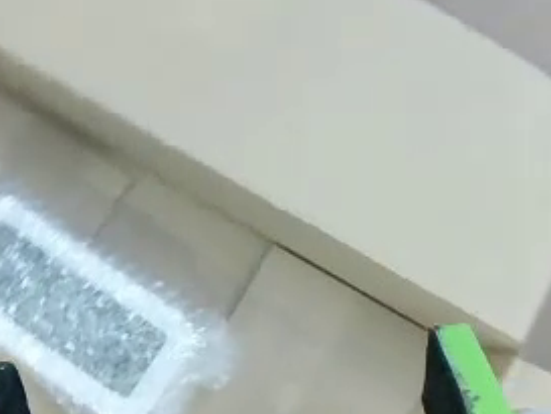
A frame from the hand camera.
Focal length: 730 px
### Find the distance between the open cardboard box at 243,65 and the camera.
From the viewpoint of this photo, the open cardboard box at 243,65 is 328 millimetres away.

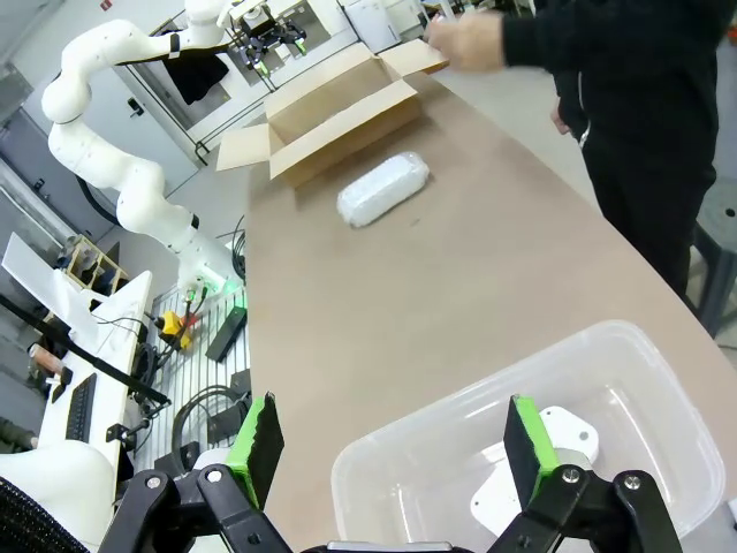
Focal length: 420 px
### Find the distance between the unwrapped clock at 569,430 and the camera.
From the viewpoint of this photo, the unwrapped clock at 569,430 is 347 millimetres away.

